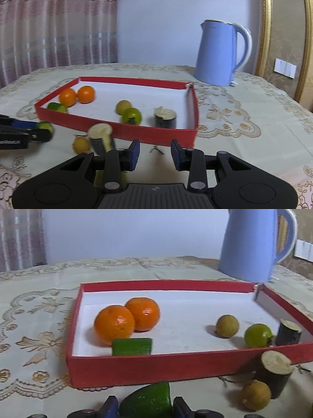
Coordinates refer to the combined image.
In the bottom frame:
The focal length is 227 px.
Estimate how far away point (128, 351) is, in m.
0.188
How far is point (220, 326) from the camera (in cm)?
26.7
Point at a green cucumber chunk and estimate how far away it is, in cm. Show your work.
Pixel: (131, 346)
Edges: (111, 347), (151, 346)
Apparent span = √((151 - 111)² + (347 - 346)²) = 40 px
True span ≈ 3.4 cm
Depth = focal length · true span / apparent span = 227 · 3.4 / 40 = 19.3 cm
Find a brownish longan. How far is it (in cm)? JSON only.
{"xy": [227, 326], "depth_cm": 26.2}
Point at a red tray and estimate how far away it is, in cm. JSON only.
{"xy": [140, 368], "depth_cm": 18.6}
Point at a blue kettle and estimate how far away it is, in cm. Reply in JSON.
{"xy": [253, 239], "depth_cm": 47.9}
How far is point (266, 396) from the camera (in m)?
0.167
